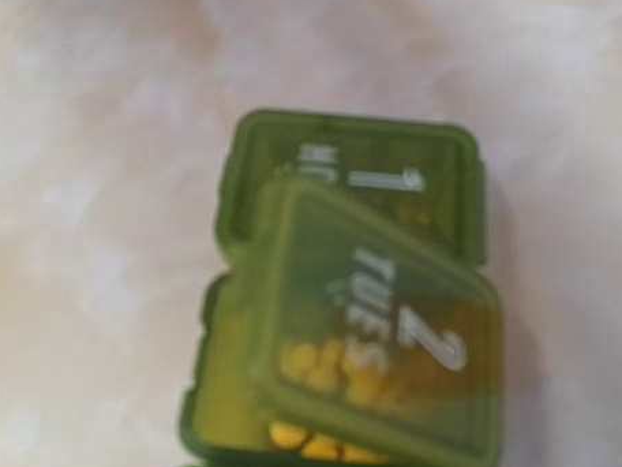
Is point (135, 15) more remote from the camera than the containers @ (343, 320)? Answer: Yes
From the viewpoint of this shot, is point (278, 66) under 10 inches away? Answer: Yes
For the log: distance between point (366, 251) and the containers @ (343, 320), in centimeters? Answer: 1.0 centimeters
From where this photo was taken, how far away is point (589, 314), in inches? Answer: 5.2 inches
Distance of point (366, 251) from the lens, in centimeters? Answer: 8.1 centimeters
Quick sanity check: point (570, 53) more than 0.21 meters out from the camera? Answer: No
